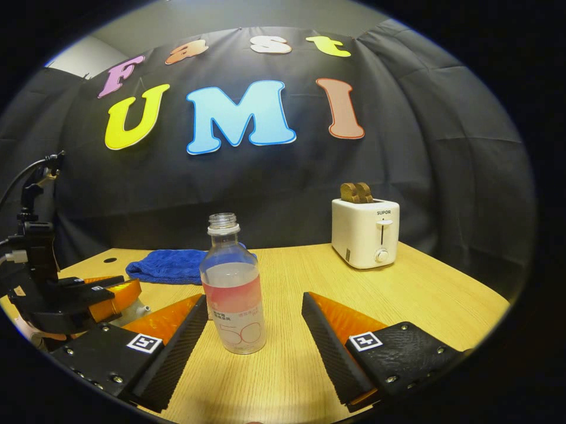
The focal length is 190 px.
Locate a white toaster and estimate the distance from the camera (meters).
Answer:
(365,232), 0.361 meters

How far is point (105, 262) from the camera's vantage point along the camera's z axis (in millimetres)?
432

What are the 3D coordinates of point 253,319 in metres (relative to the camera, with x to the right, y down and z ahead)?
(-0.025, 0.120, 0.158)

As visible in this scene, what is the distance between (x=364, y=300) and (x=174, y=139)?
2.398ft

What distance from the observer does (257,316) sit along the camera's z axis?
0.163 metres

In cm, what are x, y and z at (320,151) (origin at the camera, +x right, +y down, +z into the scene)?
(12.6, -22.0, 58.5)

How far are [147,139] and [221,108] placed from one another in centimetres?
30.5

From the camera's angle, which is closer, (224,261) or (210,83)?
(224,261)

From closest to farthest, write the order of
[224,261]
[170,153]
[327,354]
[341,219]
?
[327,354]
[224,261]
[341,219]
[170,153]

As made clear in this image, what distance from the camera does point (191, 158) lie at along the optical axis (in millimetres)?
549

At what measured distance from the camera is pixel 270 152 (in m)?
0.571

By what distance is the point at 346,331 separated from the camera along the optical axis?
0.083m

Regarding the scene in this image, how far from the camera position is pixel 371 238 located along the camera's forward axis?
36.0 cm

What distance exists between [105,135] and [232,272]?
3.017 feet

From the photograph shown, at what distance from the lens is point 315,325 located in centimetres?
10.6

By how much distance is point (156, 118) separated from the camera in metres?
0.512

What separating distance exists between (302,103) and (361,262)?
58.3cm

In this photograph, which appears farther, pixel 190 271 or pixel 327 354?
pixel 190 271
